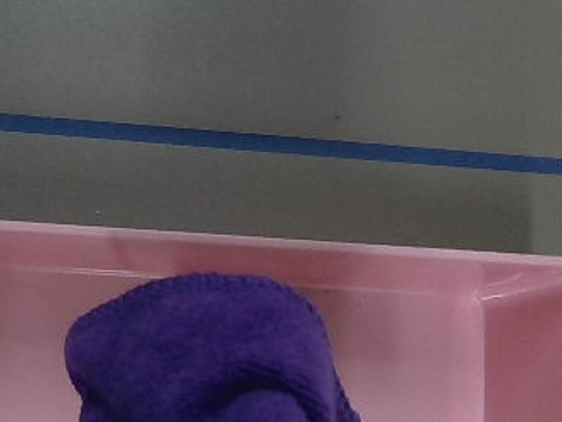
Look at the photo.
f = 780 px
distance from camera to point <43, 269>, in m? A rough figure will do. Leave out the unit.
0.41
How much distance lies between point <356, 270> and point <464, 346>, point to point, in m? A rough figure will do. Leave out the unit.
0.10
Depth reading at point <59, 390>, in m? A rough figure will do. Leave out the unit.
0.41
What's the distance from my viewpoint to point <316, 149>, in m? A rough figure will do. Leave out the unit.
0.46
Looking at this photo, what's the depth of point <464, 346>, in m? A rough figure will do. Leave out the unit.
0.45
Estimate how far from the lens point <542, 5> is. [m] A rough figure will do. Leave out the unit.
0.50
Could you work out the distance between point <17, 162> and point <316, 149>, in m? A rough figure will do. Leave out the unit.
0.17
